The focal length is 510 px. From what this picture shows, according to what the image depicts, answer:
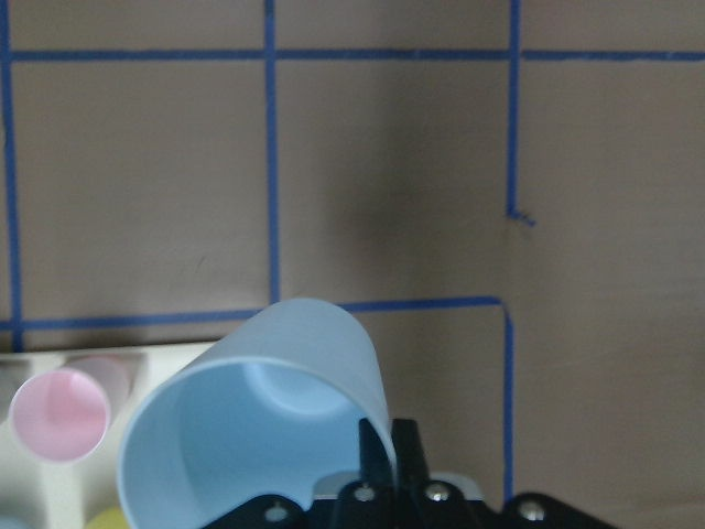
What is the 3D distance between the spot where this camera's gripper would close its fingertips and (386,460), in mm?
30

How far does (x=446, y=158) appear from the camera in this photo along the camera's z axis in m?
0.51

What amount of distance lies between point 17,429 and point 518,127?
522 millimetres

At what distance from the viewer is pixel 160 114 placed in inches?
18.84

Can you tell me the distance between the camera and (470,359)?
53.0cm

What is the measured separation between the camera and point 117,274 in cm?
48.6

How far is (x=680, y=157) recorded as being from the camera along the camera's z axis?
53.7 centimetres

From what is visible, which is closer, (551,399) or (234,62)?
(234,62)

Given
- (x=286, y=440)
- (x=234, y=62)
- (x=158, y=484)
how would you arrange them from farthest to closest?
(x=234, y=62)
(x=286, y=440)
(x=158, y=484)

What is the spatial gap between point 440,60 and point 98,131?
0.33 m

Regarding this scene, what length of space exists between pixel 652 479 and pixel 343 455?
528mm

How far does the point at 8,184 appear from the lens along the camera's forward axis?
0.47 meters

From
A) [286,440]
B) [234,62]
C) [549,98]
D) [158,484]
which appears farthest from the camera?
[549,98]

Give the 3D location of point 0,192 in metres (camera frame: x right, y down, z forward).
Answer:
(-0.325, -0.068, 0.467)

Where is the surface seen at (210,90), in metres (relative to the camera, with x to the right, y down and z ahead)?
(-0.136, -0.166, 0.482)

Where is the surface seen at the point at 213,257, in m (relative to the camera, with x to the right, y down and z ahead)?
(-0.137, -0.009, 0.494)

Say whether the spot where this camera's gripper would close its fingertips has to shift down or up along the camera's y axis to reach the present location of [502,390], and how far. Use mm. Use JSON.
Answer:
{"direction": "down", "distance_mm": 73}

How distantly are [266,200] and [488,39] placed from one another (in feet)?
0.89

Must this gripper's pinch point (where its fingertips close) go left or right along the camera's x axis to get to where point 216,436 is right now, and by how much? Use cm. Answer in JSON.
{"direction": "left", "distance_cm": 6.0}

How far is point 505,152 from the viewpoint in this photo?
51.7 cm

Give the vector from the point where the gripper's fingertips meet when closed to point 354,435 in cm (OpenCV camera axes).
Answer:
(-1.3, 0.7, 3.5)

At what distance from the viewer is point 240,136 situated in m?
0.49

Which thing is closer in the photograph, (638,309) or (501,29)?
(501,29)

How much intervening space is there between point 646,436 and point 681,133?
0.33m

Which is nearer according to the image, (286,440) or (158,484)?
(158,484)

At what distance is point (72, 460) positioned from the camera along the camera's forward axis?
0.41m

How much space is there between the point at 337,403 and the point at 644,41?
20.68 inches
